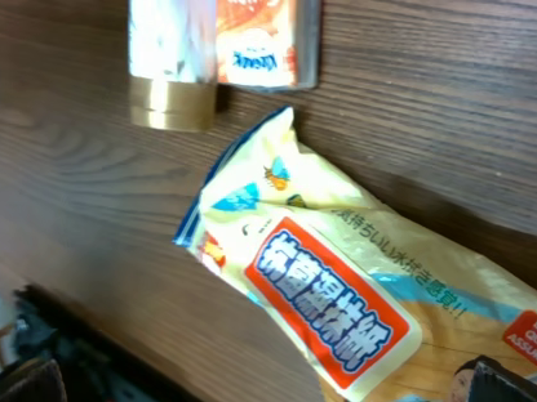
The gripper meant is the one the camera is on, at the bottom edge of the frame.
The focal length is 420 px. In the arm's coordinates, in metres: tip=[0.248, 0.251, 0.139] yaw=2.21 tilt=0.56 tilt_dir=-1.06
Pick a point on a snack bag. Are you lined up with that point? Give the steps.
Snack bag: at (389, 302)
Going straight down, the gripper lands at: (409, 225)
Offset right in the picture ≈ 0.000 m
Offset up in the picture ≈ -0.030 m
Picture right, in the arm's axes = (cos(yaw), sin(yaw)) = (cos(2.21), sin(2.21)) = (-0.597, 0.803)
Picture up, in the arm's axes = (-sin(yaw), cos(yaw)) = (-0.803, -0.597)
Move = offset right × picture right + offset up × picture up = 0.000 × (-0.597, 0.803) + (-0.030) × (-0.803, -0.597) = (0.024, 0.018) m
New position = tip + move = (0.248, 0.251) + (0.024, 0.018) = (0.272, 0.269) m
Distance to move = √(0.024² + 0.018²) = 0.030 m
Lined up (within 0.02 m)? 0.030 ≥ 0.02, so no
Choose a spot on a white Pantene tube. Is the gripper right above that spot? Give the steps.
White Pantene tube: at (173, 66)
Going straight down, the gripper lands at: (409, 225)
Offset right in the picture ≈ -0.117 m
Offset up in the picture ≈ 0.069 m
Picture right, in the arm's axes = (cos(yaw), sin(yaw)) = (cos(2.21), sin(2.21)) = (-0.597, 0.803)
Picture up, in the arm's axes = (-sin(yaw), cos(yaw)) = (-0.803, -0.597)
Move = offset right × picture right + offset up × picture up = -0.117 × (-0.597, 0.803) + 0.069 × (-0.803, -0.597) = (0.014, -0.135) m
New position = tip + move = (0.248, 0.251) + (0.014, -0.135) = (0.262, 0.116) m
Distance to move = √(0.014² + (-0.135)²) = 0.136 m
Lined up (within 0.02 m)? 0.136 ≥ 0.02, so no
